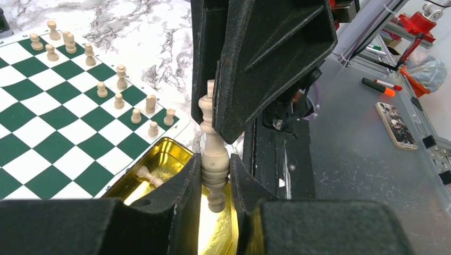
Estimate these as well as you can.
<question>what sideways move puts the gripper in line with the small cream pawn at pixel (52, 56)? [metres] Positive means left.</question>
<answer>0.294</answer>
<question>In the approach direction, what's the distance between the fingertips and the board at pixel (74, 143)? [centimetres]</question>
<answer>12.0</answer>
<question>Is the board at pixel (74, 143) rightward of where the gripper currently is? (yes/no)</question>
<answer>No</answer>
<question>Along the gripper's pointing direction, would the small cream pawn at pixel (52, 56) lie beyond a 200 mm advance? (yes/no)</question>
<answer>Yes</answer>
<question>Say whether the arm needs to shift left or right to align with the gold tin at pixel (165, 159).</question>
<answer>left</answer>
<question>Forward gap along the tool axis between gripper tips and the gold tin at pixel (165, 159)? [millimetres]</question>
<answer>117</answer>
